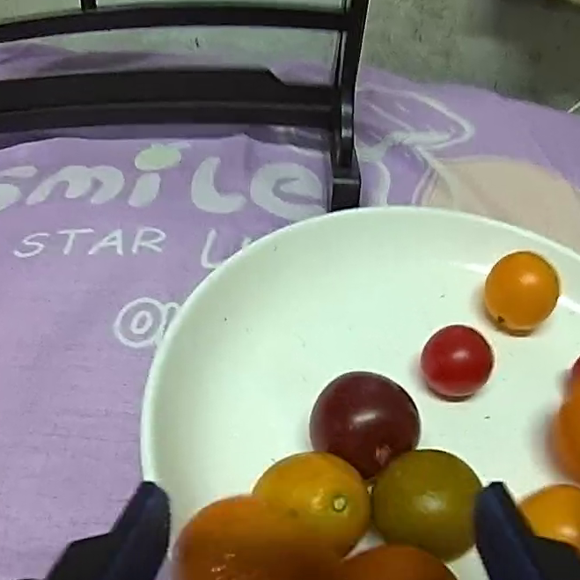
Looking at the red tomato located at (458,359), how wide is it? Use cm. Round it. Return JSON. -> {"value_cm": 3}
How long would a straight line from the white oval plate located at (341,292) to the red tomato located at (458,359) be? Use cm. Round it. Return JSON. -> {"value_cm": 7}
